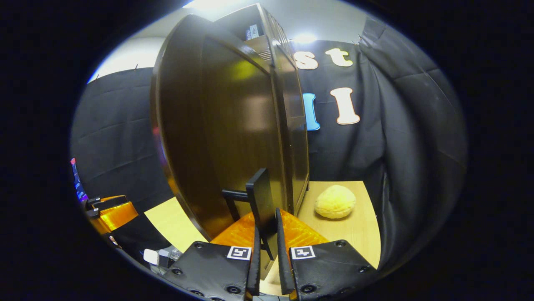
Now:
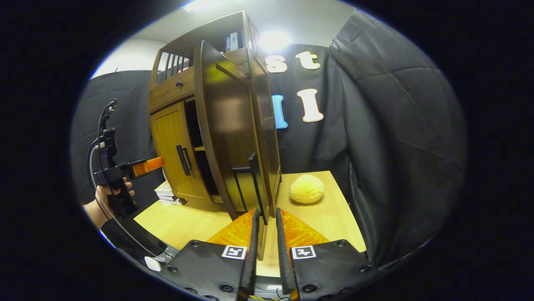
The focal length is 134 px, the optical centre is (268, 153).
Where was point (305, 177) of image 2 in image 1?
[335, 188]
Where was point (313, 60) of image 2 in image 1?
[345, 57]
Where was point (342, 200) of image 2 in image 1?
[371, 216]
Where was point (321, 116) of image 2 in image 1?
[357, 118]
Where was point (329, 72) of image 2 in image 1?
[363, 71]
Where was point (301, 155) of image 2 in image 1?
[332, 161]
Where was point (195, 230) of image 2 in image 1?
hidden
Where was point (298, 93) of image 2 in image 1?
[332, 92]
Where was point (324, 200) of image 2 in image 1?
[353, 216]
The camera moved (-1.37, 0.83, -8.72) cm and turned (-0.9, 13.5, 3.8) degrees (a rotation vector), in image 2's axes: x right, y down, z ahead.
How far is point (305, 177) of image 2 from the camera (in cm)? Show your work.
Match in image 1: (335, 188)
Lens distortion: too large to triangulate
Depth by eye ~ 61.8 cm
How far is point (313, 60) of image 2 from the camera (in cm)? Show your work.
Match in image 1: (345, 57)
Lens distortion: too large to triangulate
Depth by eye ~ 84.1 cm
